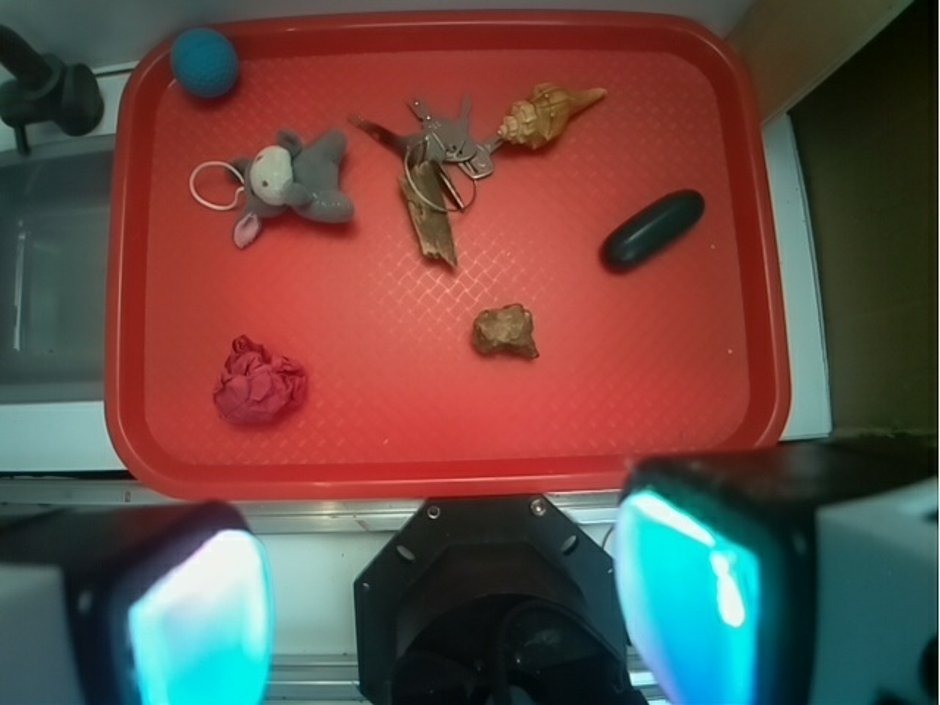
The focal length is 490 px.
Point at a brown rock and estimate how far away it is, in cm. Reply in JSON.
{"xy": [504, 331], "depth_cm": 29.7}
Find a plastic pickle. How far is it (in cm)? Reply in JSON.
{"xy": [652, 229], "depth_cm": 30.5}
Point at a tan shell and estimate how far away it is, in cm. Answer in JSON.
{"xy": [550, 109], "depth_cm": 31.1}
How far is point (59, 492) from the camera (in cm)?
30.6
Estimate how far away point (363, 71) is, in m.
0.328
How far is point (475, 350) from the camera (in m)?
0.312
